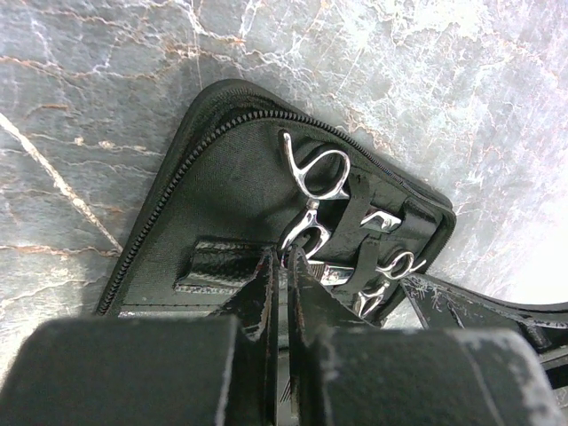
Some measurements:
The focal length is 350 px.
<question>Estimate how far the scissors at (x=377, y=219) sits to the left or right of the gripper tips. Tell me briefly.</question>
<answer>1.9 in right or so.</answer>
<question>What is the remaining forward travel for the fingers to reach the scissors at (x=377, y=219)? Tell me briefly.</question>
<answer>Still 1.4 in.</answer>
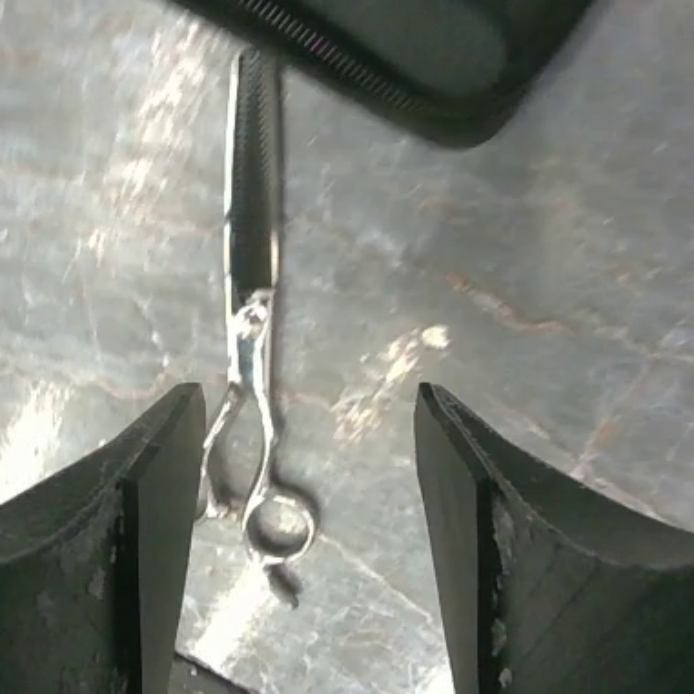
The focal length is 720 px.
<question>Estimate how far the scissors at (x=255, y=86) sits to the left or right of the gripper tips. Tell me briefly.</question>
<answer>0.5 in left or so.</answer>
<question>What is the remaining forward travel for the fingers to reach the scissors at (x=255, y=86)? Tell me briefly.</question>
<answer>Still 2.9 in.</answer>
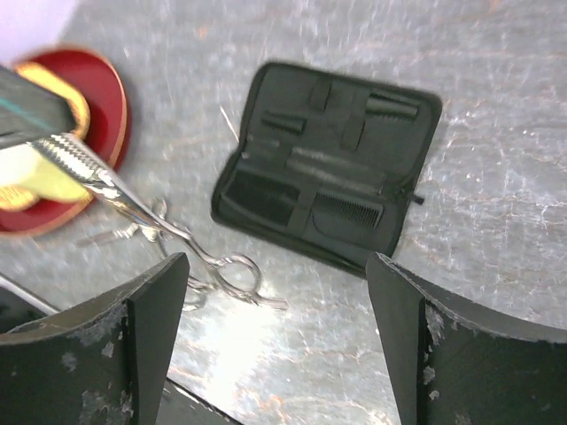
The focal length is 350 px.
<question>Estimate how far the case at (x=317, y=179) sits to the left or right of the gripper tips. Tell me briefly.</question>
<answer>1.8 in right or so.</answer>
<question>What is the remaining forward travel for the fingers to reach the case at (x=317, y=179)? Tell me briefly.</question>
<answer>Still 8.3 in.</answer>
